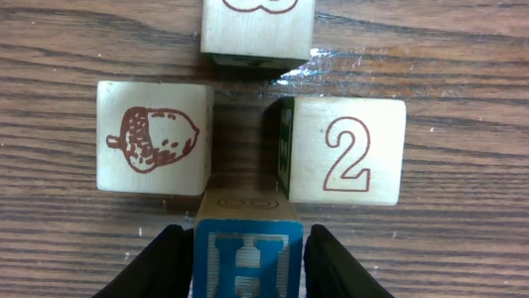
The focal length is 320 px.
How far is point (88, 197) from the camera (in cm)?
11.8
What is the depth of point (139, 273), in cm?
6.4
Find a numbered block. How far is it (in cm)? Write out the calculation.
Location: (341, 133)
Opposite edges: (340, 202), (343, 99)
Span in the image = √((343 − 340)² + (202 − 99)²) = 103 px
Actual span ≈ 2.8 cm
Depth = focal length × actual span / span in the image = 320 × 2.8 / 103 = 8.7 cm
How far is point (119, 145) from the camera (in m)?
0.086
